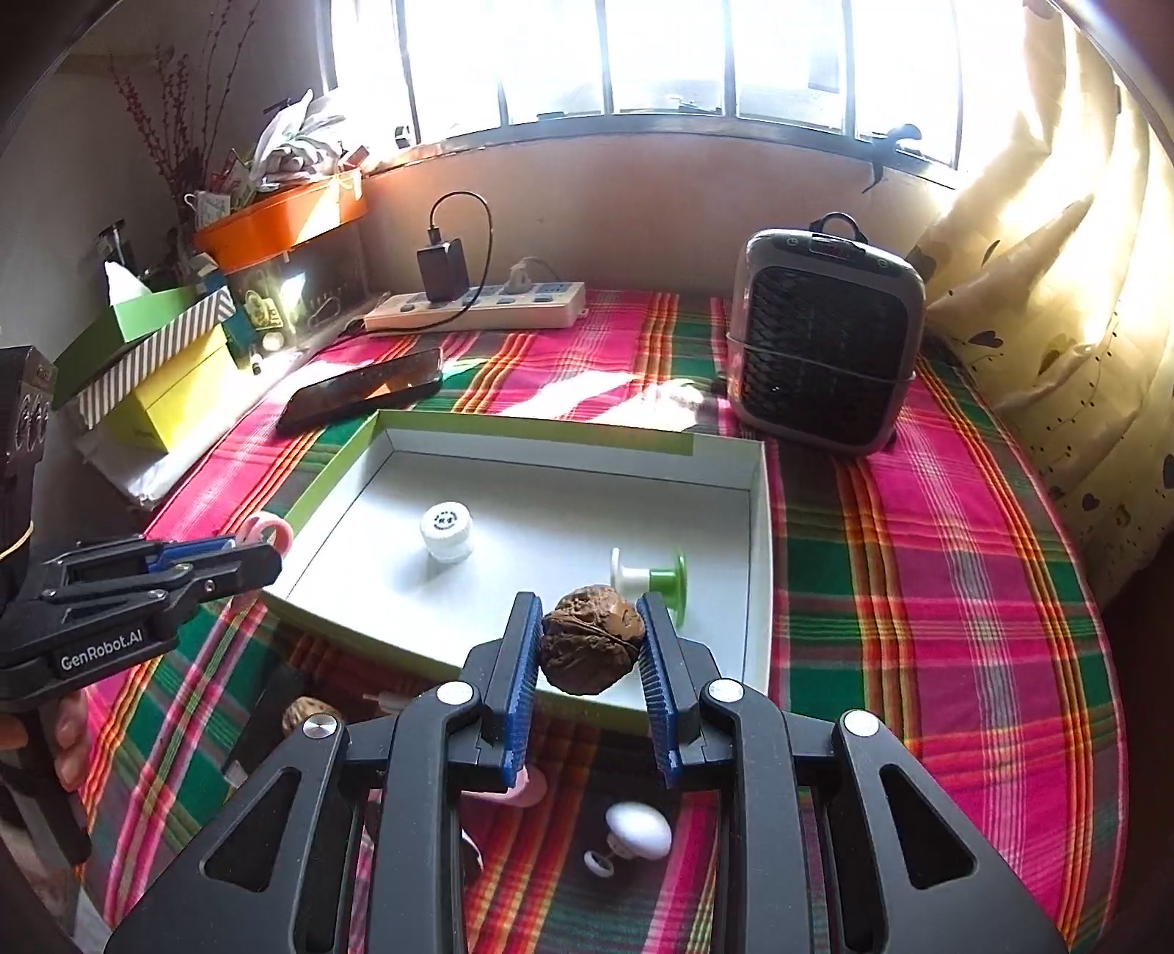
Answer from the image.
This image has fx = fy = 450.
Prompt: Sorting items by how far they are from the camera, farthest first, does the white cap located at (446,525) come after the walnut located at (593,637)?
Response: no

Prompt: A time-of-flight sensor at the camera times light round trips. Which gives the longer round trip: the white cap located at (446,525) or the walnut?
Response: the white cap

